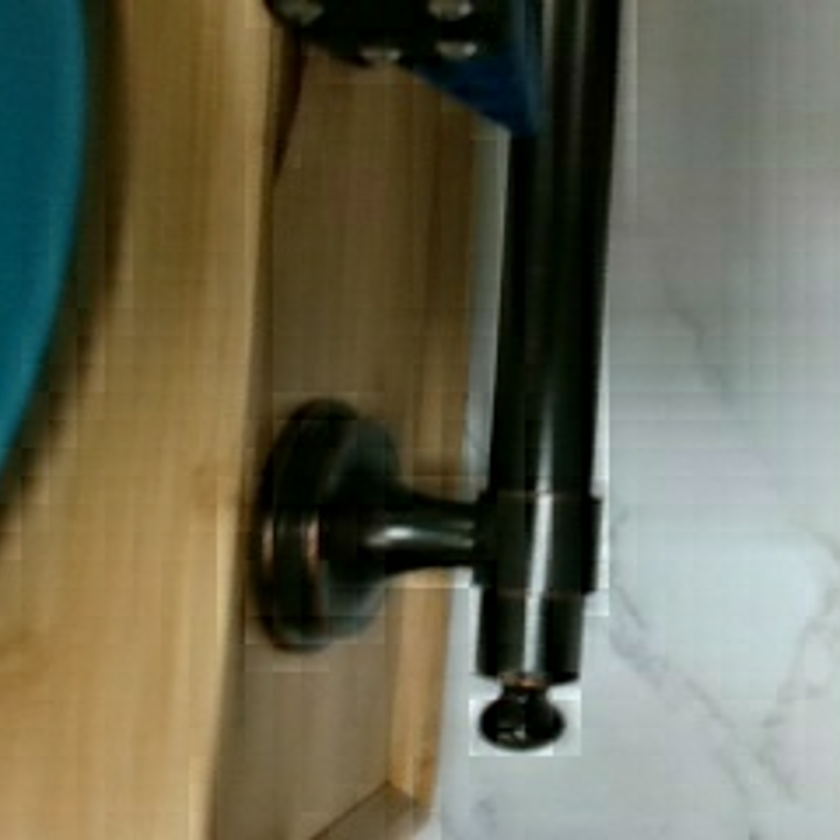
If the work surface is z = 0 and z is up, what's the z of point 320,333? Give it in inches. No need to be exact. 4
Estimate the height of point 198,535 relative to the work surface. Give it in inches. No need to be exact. 5
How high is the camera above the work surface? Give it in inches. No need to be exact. 11
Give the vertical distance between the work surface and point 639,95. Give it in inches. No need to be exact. 0
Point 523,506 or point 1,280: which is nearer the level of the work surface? point 523,506
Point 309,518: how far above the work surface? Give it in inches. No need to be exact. 4
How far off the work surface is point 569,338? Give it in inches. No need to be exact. 3
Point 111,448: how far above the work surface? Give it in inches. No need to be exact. 5
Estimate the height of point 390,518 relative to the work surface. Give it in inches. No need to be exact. 4
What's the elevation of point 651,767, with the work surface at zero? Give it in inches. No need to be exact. 0
